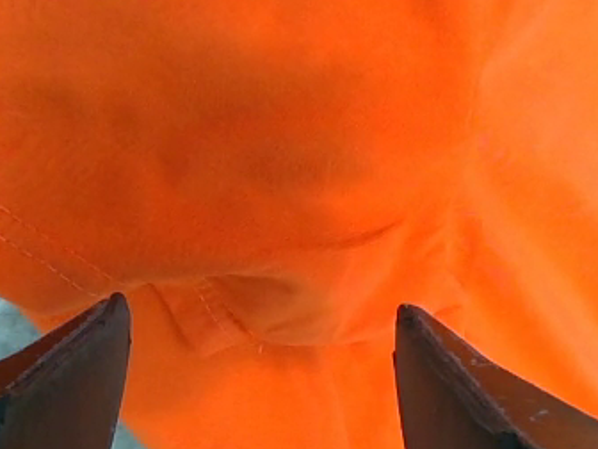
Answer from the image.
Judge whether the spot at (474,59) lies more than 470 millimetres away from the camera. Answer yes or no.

no

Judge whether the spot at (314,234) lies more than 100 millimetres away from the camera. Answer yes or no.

yes

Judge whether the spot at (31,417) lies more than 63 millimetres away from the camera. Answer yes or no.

yes

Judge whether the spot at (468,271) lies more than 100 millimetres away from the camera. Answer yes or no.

yes

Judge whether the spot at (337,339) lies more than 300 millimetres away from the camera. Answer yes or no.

no

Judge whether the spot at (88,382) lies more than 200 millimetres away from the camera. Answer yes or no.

no

